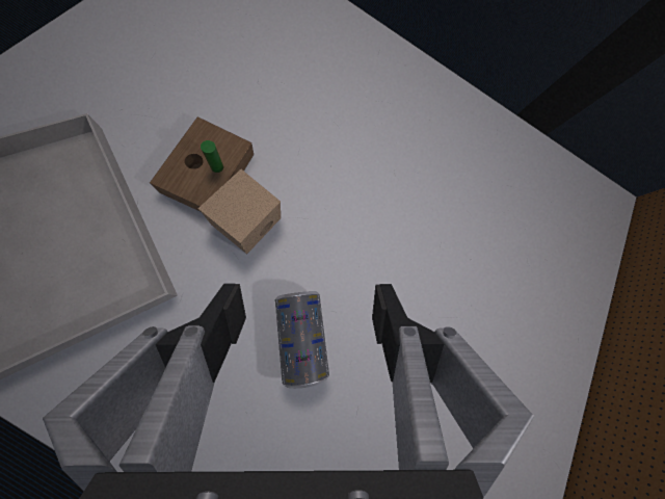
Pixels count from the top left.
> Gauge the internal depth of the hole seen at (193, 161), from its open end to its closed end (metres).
0.029
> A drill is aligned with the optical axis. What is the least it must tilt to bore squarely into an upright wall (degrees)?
73
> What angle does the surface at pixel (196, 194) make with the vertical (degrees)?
90
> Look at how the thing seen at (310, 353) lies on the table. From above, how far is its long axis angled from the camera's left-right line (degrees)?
82
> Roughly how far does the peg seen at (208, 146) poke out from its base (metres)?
0.053
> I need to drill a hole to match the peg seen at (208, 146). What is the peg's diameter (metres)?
0.020
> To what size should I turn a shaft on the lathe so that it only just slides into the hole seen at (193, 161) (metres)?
0.027
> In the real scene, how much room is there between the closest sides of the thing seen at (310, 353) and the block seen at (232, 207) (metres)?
0.086
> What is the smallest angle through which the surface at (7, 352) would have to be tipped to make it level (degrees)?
0
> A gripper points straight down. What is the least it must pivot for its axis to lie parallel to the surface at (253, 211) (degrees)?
90
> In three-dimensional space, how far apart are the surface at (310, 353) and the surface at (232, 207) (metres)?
0.226
